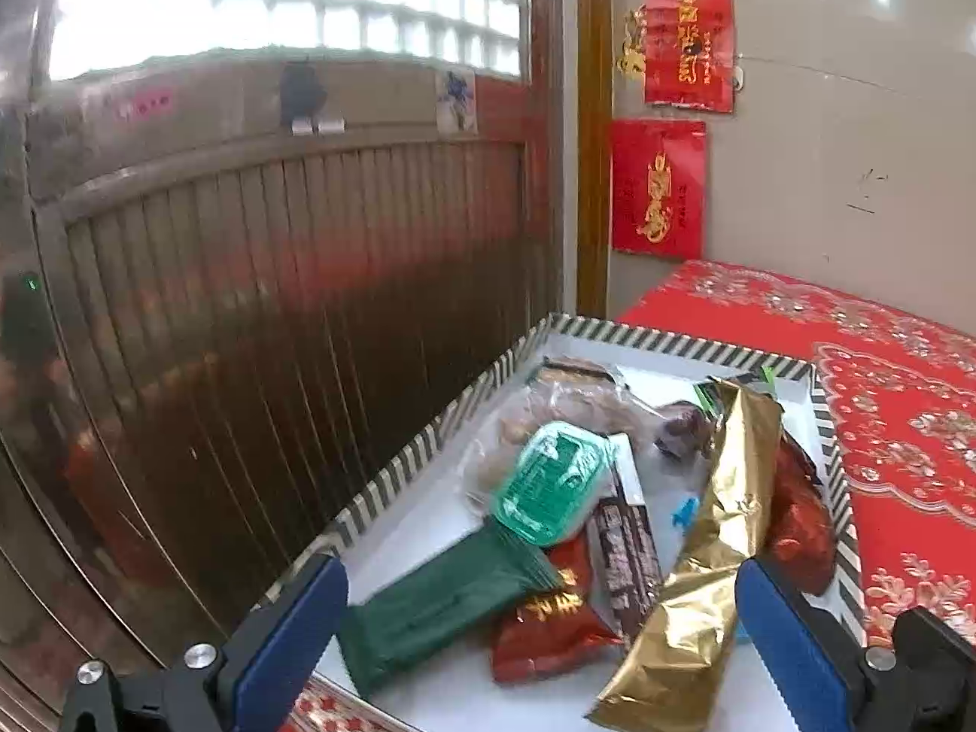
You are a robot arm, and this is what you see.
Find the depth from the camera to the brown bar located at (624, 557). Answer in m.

0.179

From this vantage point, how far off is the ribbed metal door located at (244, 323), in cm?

31.7

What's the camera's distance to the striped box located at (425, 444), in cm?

23.9

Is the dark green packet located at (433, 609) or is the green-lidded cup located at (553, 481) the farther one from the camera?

green-lidded cup

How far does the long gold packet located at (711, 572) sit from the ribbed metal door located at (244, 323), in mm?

370

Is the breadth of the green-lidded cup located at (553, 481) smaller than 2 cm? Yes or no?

No

